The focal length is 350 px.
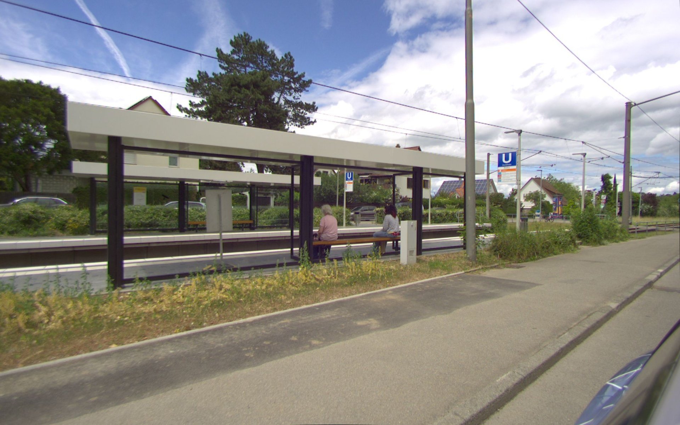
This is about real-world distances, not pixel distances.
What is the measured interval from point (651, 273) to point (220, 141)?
9785 mm

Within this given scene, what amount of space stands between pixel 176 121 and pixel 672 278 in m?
11.0

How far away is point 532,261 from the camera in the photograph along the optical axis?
32.7 feet

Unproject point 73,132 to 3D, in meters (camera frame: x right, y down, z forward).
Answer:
(-4.00, -1.11, 5.38)

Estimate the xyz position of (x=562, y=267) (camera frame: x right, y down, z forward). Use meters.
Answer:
(5.73, 1.44, 8.87)

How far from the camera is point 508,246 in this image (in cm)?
1040

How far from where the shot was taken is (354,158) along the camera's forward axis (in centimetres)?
831

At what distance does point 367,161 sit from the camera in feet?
29.2

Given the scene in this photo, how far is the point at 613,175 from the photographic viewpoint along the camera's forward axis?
6801 centimetres

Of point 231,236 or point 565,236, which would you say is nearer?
point 565,236

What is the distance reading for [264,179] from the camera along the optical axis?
17.0 meters

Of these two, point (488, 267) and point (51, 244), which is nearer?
point (488, 267)

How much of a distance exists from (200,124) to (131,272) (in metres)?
3.08

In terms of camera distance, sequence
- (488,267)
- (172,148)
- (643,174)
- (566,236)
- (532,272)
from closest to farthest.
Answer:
1. (172,148)
2. (532,272)
3. (488,267)
4. (566,236)
5. (643,174)

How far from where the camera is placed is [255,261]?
26.3 ft

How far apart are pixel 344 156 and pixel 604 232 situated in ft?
49.3

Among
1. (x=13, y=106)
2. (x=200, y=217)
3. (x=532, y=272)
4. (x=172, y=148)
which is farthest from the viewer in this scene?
(x=13, y=106)

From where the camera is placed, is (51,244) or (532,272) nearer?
(532,272)

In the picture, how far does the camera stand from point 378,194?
38.0 m

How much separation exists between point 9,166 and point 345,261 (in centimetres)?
2332

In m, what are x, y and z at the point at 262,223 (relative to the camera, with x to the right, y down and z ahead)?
(-4.19, 0.83, 20.13)

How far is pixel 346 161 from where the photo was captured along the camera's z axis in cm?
880

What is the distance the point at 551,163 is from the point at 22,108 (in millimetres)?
36212
